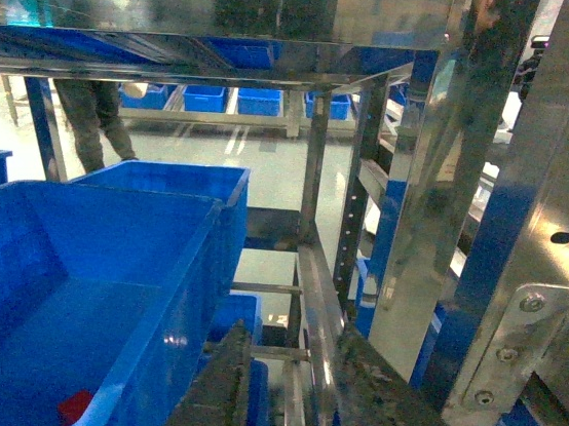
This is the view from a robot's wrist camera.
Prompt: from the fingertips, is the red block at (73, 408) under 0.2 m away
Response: nope

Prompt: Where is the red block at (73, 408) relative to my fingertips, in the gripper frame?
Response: left 0.193 m / down 0.282 m / forward 0.192 m

